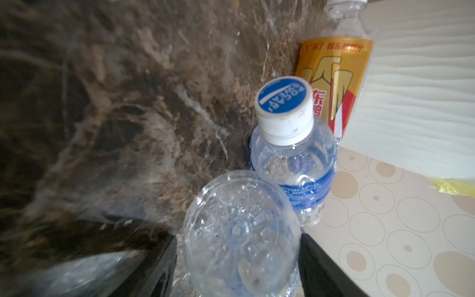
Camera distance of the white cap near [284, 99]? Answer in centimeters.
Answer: 8.3 centimeters
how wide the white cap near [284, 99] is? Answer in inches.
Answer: 1.1 inches
